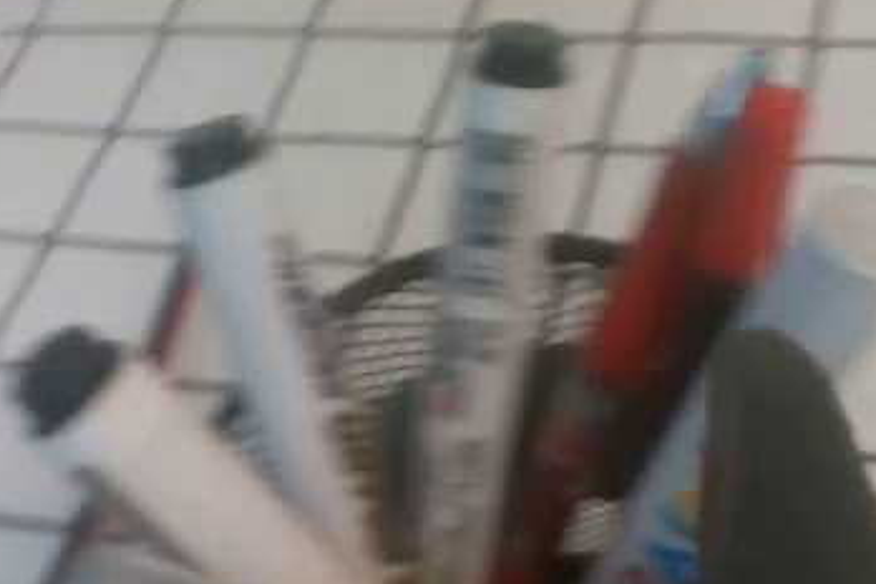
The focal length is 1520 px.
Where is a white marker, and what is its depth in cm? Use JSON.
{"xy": [484, 341], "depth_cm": 22.4}
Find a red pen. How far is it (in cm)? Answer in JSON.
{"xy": [640, 310], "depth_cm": 21.2}
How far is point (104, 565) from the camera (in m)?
0.182
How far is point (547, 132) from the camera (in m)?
0.214
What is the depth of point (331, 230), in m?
0.387
